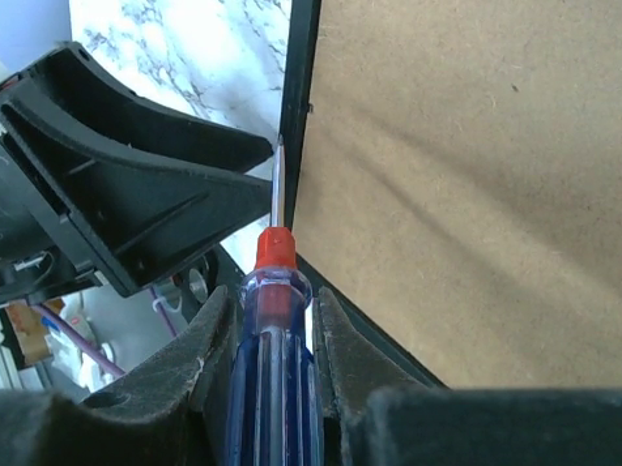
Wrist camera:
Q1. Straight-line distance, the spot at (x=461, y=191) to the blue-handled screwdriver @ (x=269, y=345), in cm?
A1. Straight line: 10.5 cm.

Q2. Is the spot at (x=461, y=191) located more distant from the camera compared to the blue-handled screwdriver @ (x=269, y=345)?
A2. Yep

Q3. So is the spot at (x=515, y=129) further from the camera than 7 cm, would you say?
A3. Yep

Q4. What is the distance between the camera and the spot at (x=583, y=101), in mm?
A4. That's 145 mm.

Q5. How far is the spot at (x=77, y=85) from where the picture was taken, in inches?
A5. Maybe 10.2 in.

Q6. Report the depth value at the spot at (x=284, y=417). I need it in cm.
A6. The camera is 9.7 cm from the spot at (x=284, y=417).

